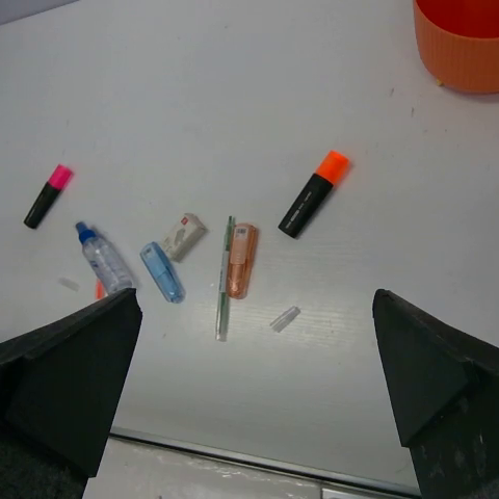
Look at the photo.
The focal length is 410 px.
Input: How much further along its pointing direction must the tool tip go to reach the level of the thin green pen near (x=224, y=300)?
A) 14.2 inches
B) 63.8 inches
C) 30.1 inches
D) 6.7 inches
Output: D
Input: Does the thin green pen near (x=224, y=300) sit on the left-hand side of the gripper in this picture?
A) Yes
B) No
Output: A
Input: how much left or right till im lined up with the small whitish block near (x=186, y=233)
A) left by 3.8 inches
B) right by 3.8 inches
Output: A
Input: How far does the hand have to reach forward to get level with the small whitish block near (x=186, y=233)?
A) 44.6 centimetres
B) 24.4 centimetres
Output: B
